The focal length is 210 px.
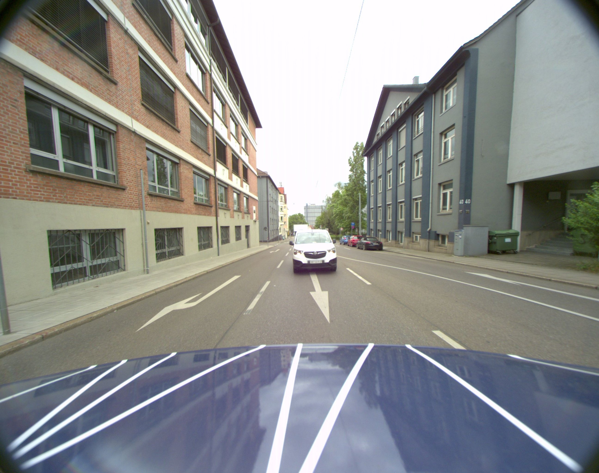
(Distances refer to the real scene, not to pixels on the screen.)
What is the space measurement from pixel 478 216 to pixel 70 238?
63.6 ft

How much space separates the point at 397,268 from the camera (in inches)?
391

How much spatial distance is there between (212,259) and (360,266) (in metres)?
10.3

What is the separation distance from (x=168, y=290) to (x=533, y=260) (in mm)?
16643

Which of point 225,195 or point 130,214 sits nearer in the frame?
point 130,214

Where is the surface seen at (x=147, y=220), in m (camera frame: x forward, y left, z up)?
(8.87, 6.47, 0.77)

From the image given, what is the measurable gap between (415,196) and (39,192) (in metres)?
22.1

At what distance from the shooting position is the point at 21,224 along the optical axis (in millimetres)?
4874

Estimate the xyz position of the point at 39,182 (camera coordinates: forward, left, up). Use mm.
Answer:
(5243, 6517, 1415)

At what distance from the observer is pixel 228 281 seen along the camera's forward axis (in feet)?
26.8

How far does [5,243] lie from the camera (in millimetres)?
4596

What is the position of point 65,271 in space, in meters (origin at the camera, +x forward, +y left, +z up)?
(5.98, 6.68, -0.91)

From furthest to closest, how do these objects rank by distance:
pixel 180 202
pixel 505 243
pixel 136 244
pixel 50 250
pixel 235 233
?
1. pixel 235 233
2. pixel 505 243
3. pixel 180 202
4. pixel 136 244
5. pixel 50 250

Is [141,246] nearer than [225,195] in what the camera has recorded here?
Yes

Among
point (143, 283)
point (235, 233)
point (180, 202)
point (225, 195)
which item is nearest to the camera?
point (143, 283)

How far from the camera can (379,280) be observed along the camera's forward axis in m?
7.30

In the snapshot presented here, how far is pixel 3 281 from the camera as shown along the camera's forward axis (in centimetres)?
456

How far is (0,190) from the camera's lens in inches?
179

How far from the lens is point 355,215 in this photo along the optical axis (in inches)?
1704

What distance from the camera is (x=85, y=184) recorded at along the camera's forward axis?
628cm

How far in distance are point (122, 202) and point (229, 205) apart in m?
11.7

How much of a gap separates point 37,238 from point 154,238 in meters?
4.29

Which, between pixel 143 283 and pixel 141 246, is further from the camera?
pixel 141 246
